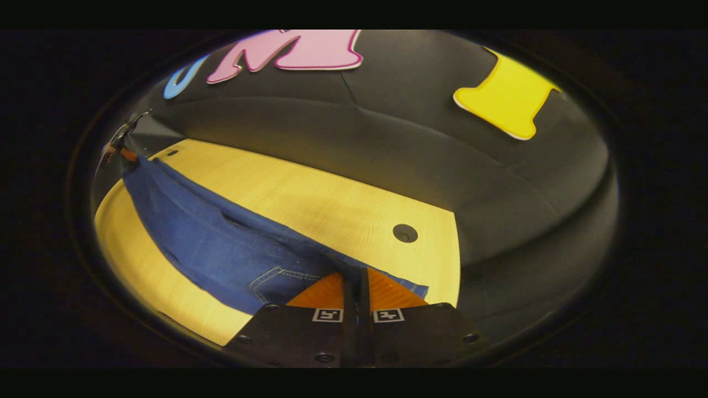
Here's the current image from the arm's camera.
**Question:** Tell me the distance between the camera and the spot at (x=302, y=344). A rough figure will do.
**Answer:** I'd say 5 cm.

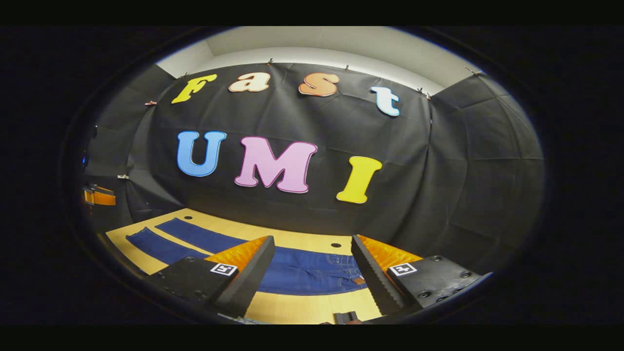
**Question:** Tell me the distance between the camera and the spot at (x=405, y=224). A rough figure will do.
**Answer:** I'd say 74 cm.

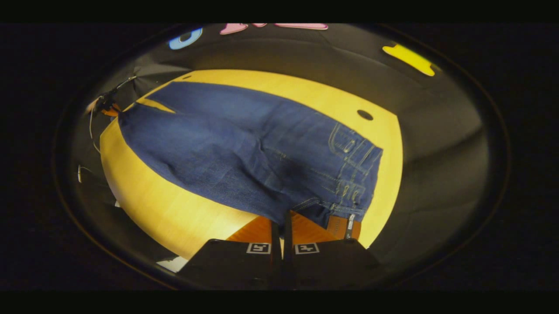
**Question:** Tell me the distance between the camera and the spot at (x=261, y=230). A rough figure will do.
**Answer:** I'd say 11 cm.

